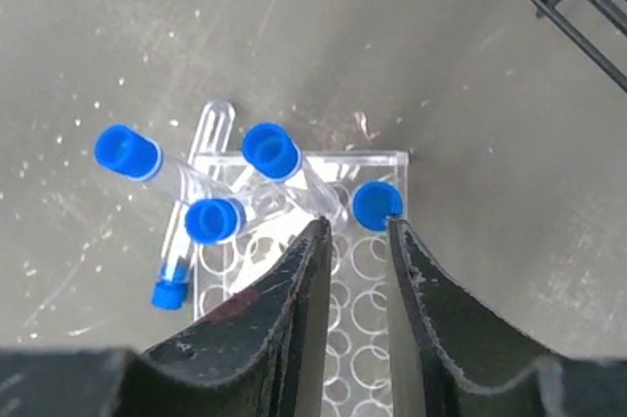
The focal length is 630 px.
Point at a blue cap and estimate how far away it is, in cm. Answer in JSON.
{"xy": [124, 151], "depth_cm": 17.0}
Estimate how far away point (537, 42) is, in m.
0.240
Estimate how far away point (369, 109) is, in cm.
25.1
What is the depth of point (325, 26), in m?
0.255
